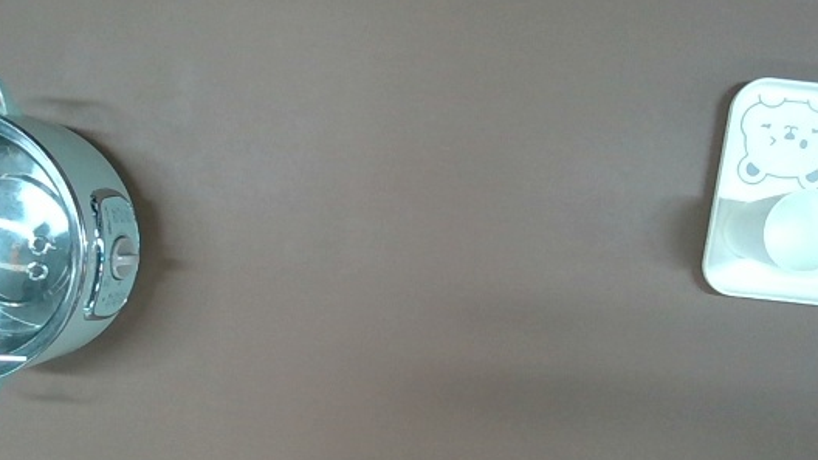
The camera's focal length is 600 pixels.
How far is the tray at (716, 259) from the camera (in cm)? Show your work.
Real span ≈ 22.4 cm
Opposite edges: (771, 301), (793, 80)
Apparent span = √((793 - 771)² + (301 - 80)²) = 222 px
Distance = focal length × real span / apparent span = 600 × 22.4 / 222 = 60.5 cm
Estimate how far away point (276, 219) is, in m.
0.635
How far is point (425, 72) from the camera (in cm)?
61.3
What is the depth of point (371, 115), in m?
0.620
